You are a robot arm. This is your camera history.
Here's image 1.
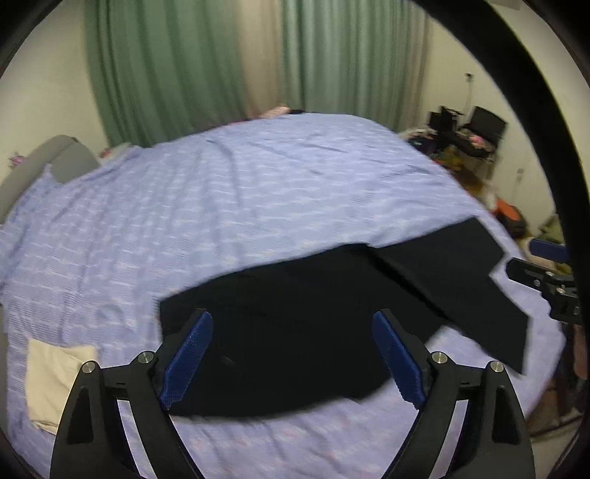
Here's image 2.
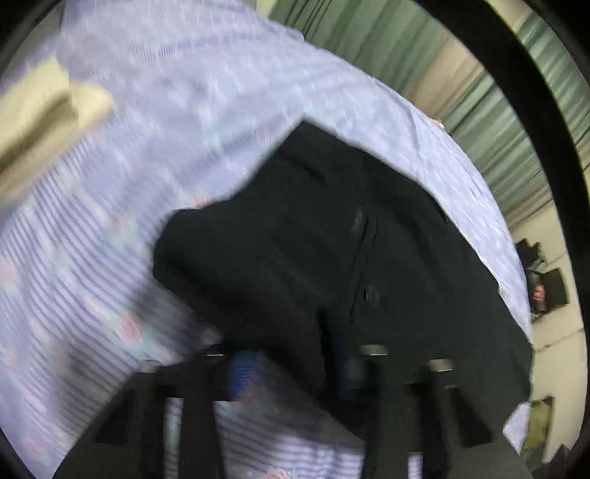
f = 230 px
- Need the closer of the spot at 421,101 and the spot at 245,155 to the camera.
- The spot at 245,155.
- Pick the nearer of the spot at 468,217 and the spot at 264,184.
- The spot at 264,184.
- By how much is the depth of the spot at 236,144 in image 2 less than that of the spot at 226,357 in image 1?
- 0.161 meters.
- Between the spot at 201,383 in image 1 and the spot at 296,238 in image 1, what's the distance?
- 0.346 meters.
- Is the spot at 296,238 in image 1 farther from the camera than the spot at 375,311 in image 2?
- Yes.
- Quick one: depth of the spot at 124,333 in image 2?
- 0.085 meters.
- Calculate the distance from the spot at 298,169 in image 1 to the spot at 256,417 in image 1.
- 0.670 meters.
